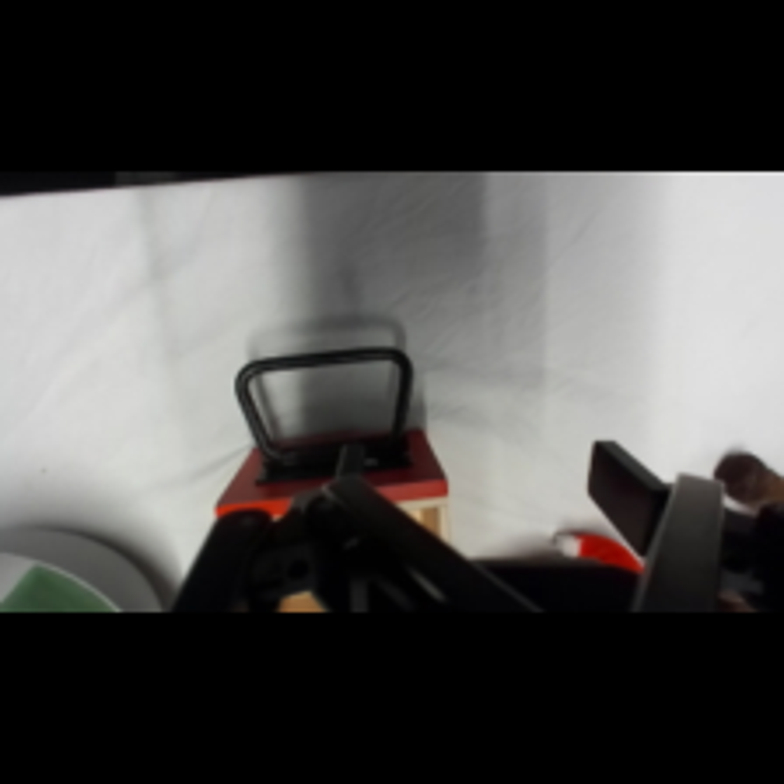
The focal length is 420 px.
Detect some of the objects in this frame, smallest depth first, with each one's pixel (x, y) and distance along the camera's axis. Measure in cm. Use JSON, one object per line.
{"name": "red object", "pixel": [603, 551], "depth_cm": 30.5}
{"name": "brown object", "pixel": [747, 481], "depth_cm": 30.6}

